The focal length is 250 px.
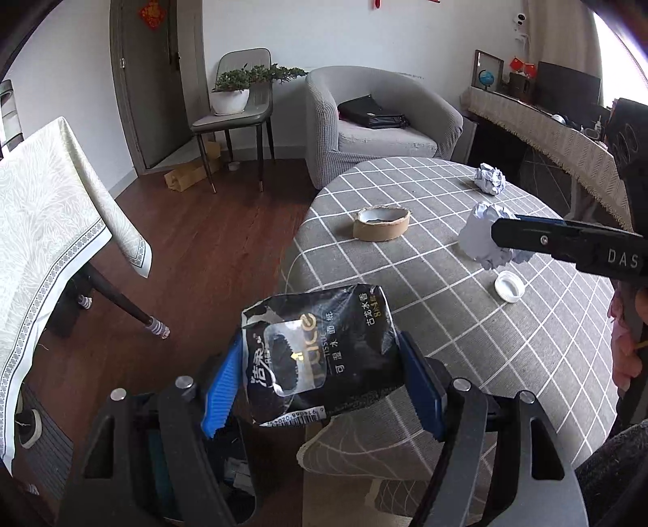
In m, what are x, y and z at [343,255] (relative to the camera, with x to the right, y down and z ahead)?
(0.018, -0.011, 0.211)

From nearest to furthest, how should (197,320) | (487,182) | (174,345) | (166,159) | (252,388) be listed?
(252,388) → (487,182) → (174,345) → (197,320) → (166,159)

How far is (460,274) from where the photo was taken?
0.199 m

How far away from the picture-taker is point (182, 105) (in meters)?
1.939

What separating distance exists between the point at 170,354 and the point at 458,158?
73.29 inches

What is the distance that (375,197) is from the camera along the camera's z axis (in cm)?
28.1

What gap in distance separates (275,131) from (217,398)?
1.693 meters

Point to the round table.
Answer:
[527, 365]

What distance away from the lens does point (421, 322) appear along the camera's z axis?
0.166 m

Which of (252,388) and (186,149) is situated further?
(186,149)

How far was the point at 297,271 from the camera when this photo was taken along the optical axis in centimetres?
20.4

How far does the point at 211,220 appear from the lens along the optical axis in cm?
113.2

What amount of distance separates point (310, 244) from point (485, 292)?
163mm

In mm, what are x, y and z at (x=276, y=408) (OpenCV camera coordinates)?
(-18, 55, 86)

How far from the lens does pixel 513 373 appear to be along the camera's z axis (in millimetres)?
131

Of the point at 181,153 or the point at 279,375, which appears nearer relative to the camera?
the point at 279,375

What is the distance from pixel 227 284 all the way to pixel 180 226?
53.3 cm

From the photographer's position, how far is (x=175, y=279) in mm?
867
